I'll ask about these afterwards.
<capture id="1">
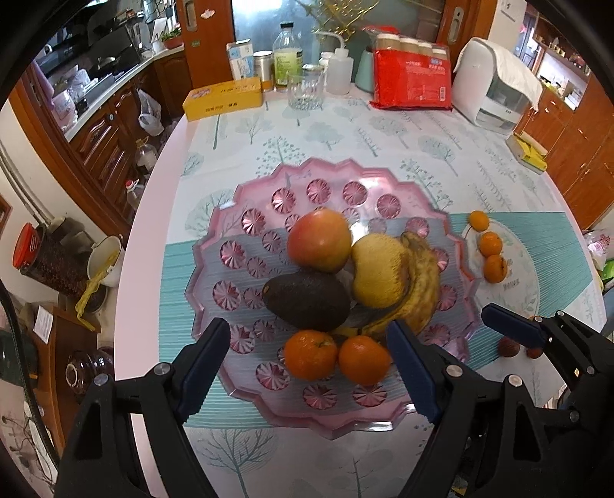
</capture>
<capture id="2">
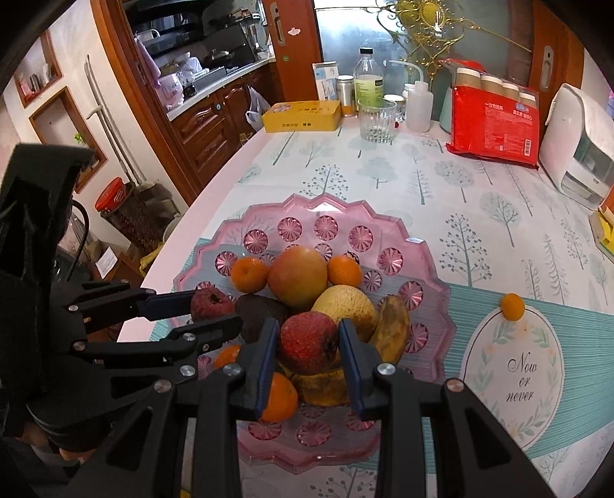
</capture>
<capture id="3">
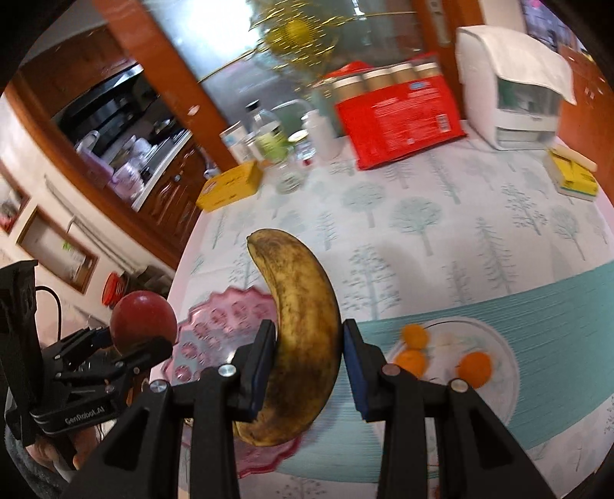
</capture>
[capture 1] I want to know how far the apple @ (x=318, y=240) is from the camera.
212 mm
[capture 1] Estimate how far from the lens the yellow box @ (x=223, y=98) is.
409 mm
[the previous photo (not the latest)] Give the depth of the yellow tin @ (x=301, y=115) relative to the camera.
469 mm
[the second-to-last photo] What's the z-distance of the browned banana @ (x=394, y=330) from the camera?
182 mm
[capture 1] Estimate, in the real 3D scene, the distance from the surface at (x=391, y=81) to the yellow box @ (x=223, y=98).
382 mm
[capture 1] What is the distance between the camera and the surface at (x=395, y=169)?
357 mm
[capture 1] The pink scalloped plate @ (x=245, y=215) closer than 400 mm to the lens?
yes
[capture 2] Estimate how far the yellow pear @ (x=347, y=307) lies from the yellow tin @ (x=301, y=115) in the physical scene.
477 mm
